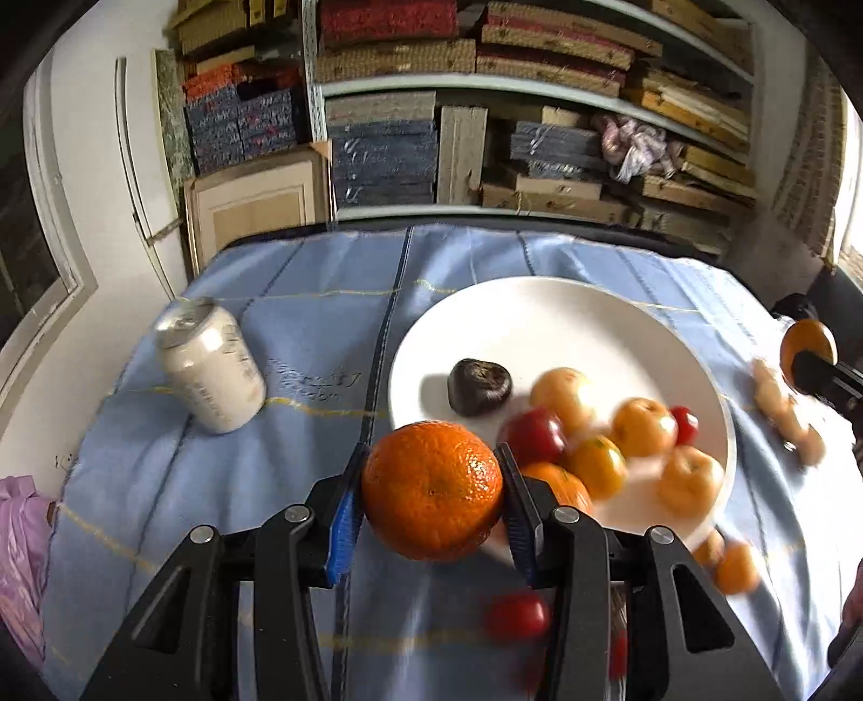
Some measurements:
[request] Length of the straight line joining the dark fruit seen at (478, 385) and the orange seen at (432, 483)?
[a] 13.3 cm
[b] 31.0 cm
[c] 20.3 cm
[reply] a
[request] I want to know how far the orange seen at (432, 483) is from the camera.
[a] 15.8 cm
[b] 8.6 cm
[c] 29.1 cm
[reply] b
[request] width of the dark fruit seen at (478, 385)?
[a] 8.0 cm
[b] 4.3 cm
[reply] b
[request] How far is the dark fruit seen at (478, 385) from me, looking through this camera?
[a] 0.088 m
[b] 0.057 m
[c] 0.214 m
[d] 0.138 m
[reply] c
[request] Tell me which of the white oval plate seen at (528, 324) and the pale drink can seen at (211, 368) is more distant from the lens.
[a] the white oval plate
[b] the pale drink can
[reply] a
